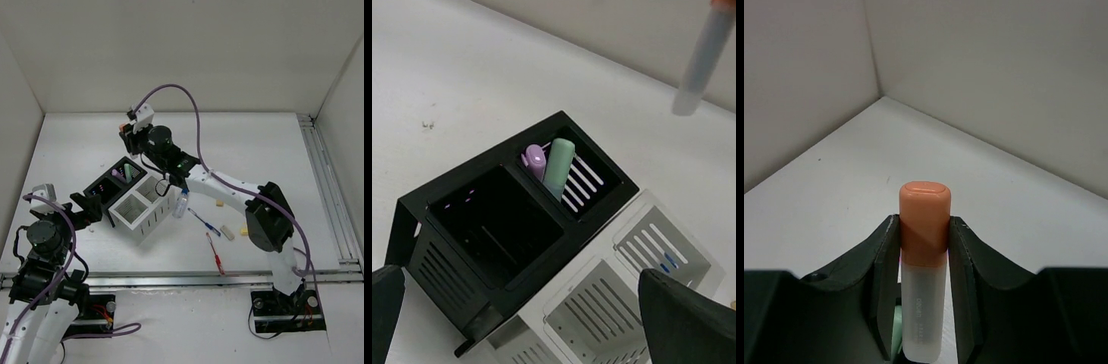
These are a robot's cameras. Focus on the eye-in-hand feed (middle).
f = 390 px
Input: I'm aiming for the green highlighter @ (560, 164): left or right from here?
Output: Right
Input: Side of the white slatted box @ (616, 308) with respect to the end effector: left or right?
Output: Right
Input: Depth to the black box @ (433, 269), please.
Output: 11.9 in
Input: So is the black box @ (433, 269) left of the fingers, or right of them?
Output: Left
